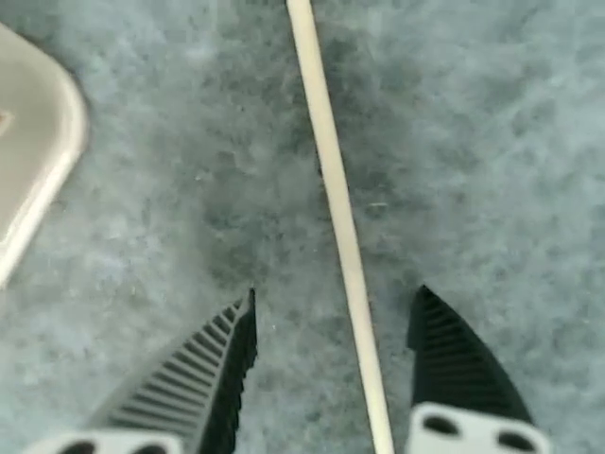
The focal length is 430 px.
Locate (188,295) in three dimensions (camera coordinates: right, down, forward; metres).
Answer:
(-0.033, 0.020, 0.127)

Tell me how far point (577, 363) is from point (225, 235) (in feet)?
0.370

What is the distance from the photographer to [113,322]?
12.9 centimetres

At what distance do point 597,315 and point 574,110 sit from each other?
0.198 ft

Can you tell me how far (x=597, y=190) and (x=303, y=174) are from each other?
8.2 centimetres

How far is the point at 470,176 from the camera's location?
0.391 ft

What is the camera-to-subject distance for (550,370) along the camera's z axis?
0.428ft

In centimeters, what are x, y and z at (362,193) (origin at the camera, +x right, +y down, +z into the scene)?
(1.7, -0.9, 12.1)

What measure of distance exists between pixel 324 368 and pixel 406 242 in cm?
4.6

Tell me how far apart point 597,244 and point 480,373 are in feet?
0.212

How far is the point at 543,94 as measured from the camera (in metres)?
0.115

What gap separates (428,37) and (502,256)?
0.211 ft

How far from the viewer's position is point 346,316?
0.419 feet

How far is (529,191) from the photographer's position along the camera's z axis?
0.393 feet

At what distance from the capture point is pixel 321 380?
0.132 metres

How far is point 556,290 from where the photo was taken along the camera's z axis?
0.411 ft

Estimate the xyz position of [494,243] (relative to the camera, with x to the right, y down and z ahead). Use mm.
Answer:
(56, 5, 123)

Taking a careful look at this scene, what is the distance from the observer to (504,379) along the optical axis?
0.085 meters
